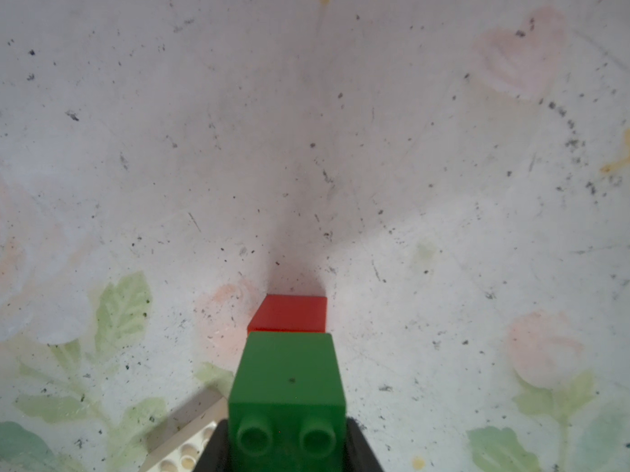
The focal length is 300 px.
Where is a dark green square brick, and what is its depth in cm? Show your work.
Location: (288, 410)
Endpoints: (229, 418), (345, 421)
Size in the image = sqrt((345 - 229)^2 + (421 - 418)^2) = 116 px
Real size: about 3.1 cm
Distance from the camera = focal length * real size / size in the image = 300 * 3.1 / 116 = 8.0 cm
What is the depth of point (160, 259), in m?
0.16
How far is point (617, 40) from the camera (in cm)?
12.6
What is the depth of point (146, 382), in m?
0.18
